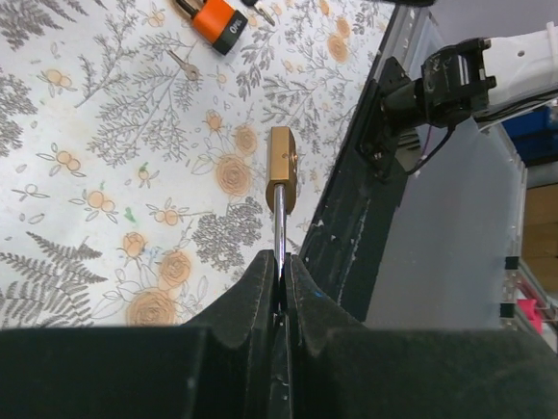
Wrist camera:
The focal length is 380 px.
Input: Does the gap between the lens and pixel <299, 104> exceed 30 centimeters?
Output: Yes.
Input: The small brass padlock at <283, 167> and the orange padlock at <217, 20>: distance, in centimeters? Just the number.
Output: 27.3
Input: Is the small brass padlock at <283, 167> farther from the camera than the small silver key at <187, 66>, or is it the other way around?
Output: small silver key
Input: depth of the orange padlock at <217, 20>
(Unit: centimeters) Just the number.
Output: 35.7
